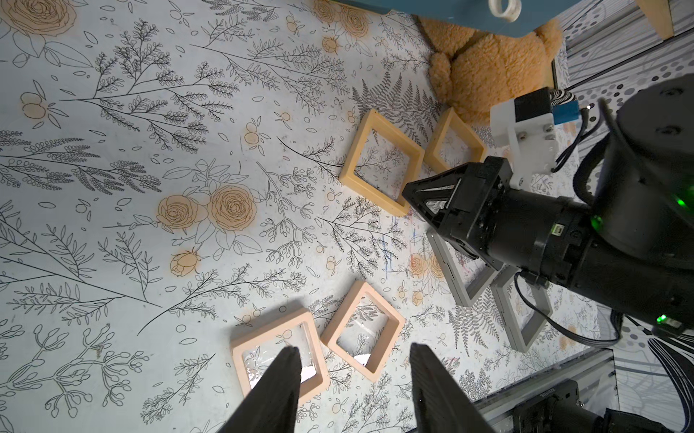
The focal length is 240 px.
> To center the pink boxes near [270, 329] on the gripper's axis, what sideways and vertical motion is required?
6.9 centimetres left / 8.8 centimetres down
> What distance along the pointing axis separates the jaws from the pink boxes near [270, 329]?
approx. 8.4 centimetres
